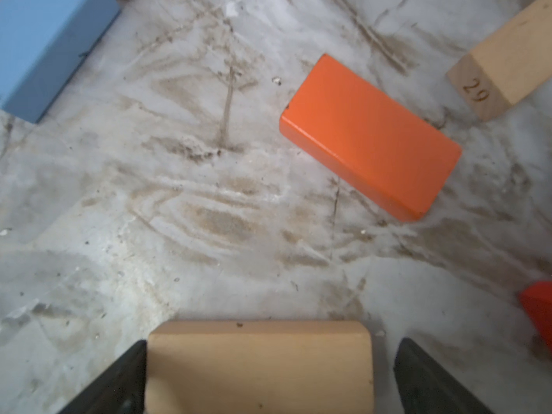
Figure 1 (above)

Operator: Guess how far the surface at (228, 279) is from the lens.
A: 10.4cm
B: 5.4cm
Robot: A
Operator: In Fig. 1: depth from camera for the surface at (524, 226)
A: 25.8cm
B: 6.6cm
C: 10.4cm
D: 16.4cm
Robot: C
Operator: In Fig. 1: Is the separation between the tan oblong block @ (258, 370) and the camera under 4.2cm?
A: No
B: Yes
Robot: A
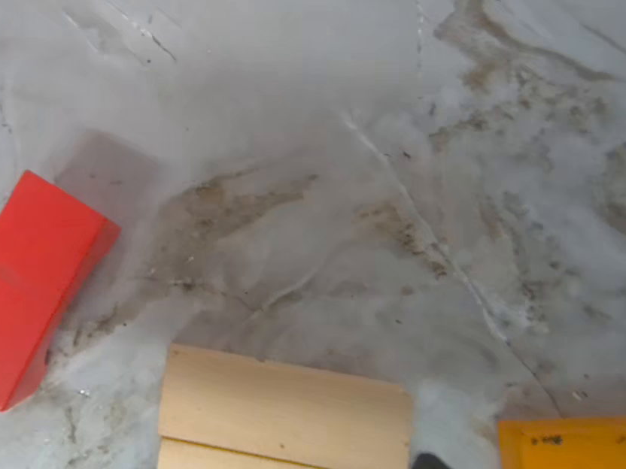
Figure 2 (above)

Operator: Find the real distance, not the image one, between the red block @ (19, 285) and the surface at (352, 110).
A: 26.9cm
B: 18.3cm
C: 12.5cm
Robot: C
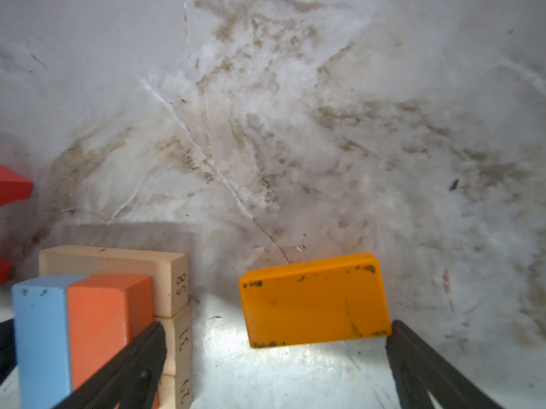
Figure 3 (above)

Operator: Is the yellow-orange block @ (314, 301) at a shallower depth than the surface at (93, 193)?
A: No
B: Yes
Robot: B
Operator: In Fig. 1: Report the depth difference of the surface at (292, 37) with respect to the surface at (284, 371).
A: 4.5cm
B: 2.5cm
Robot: B
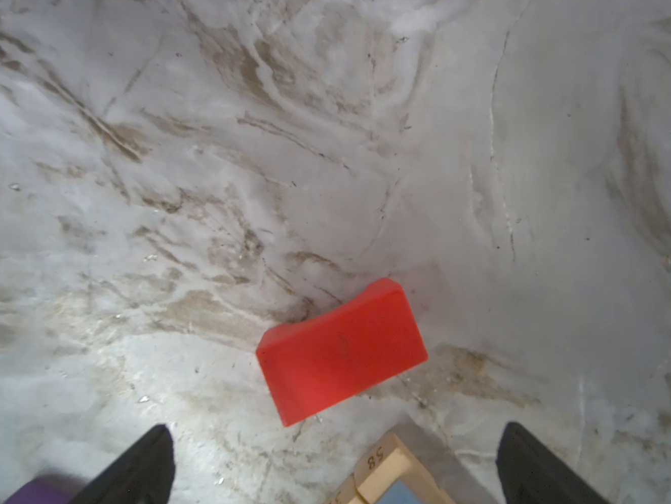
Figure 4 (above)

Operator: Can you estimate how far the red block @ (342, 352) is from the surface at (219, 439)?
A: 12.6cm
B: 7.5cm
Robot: B
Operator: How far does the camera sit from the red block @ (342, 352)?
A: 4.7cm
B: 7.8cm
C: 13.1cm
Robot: C
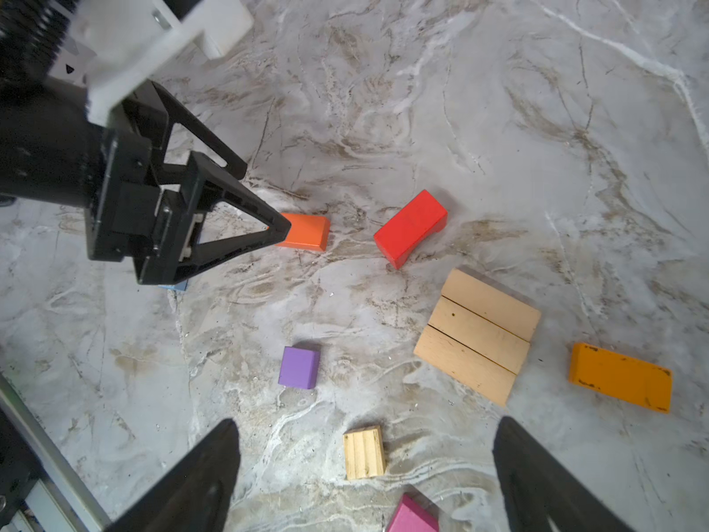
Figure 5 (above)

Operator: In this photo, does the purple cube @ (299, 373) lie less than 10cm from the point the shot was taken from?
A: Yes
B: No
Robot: B
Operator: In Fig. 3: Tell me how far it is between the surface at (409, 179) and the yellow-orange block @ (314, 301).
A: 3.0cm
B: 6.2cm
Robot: B
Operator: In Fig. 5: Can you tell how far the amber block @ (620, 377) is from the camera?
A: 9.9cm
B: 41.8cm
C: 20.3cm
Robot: C
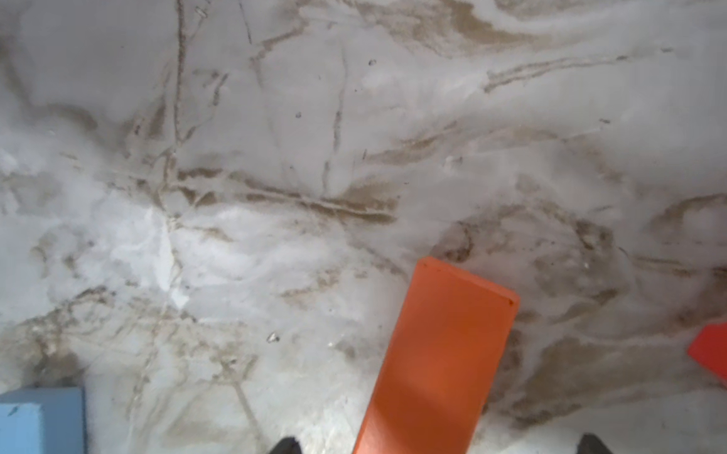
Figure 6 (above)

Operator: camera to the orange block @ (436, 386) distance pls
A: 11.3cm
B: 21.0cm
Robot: A
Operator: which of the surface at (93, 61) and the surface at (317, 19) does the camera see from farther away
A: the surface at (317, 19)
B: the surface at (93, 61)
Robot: B
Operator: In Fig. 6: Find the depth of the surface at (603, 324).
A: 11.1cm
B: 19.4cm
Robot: A
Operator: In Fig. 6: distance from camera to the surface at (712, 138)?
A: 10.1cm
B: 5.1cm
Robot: A
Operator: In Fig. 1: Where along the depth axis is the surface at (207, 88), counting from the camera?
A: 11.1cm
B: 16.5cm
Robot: A
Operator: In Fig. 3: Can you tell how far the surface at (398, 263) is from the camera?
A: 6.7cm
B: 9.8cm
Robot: B
